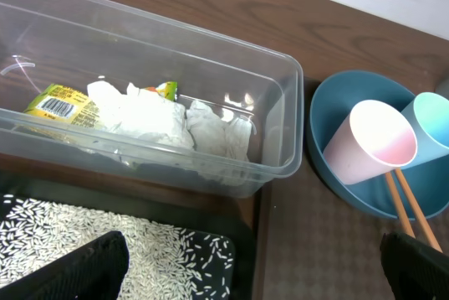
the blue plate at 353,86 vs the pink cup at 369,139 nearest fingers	pink cup
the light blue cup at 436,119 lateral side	right
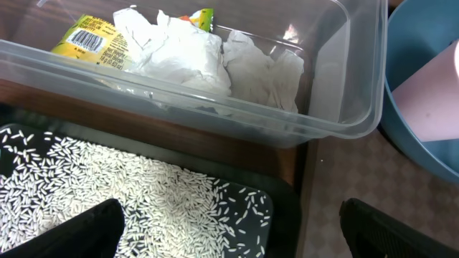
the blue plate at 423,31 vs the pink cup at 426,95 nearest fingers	pink cup
